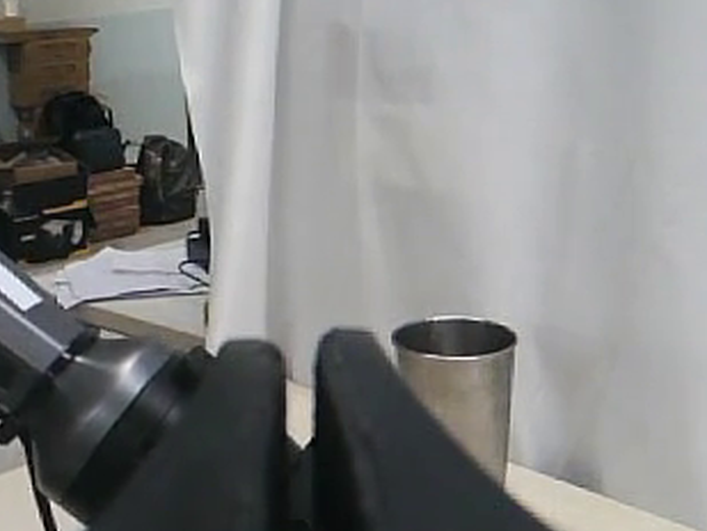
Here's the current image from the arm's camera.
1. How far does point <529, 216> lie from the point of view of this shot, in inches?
Maybe 34.8 inches.
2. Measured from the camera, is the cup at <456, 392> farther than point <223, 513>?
Yes
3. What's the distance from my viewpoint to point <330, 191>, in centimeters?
About 102.8 centimeters.
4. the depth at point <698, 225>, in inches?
31.1 inches.
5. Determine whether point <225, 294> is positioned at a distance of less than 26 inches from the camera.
No
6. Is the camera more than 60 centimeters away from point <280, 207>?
Yes
